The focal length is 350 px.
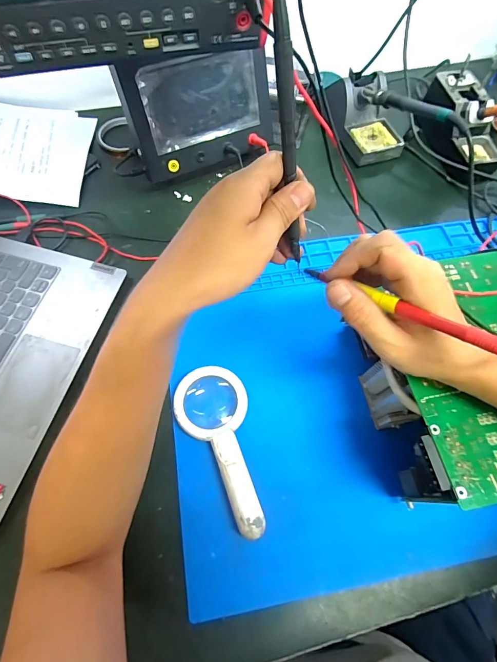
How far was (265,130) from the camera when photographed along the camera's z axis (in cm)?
52.6

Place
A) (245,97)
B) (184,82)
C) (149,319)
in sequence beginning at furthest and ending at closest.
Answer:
(245,97), (184,82), (149,319)

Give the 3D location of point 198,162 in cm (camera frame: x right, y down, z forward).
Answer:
(-7.5, -25.2, 51.1)

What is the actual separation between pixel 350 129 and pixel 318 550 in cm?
60.8

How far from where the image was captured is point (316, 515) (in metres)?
0.355

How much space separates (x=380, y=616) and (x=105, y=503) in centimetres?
27.1

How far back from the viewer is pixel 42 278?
1.445ft

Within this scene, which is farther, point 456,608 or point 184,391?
point 456,608

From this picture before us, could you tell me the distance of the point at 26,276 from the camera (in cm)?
44.2

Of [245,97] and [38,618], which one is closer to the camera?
[38,618]

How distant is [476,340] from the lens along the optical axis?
207 millimetres

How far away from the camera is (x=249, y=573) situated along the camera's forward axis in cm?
33.1

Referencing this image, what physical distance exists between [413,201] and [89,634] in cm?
71.6

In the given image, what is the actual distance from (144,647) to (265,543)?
13.0 cm

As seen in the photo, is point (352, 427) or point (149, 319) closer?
point (149, 319)

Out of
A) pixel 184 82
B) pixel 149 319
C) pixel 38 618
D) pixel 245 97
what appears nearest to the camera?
pixel 149 319

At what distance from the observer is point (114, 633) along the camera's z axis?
24.2 centimetres

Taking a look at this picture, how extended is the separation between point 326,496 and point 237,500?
93mm

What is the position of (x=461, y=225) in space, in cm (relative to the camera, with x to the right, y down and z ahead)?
(31.5, -15.7, 51.9)

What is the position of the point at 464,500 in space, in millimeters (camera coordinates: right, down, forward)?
(158, 124, 260)

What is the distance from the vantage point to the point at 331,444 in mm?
385

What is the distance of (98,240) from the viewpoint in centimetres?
48.2

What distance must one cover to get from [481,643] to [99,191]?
0.811 m
